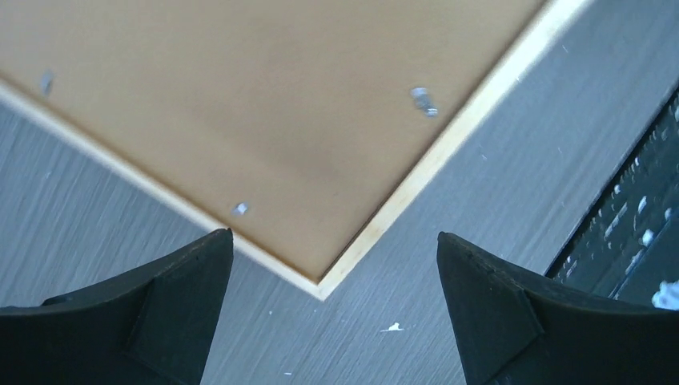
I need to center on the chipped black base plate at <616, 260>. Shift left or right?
right
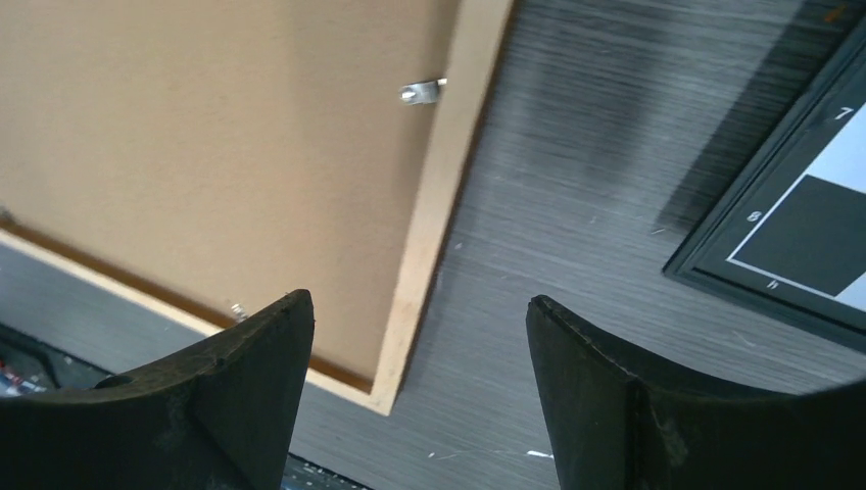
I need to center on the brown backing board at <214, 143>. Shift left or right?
left
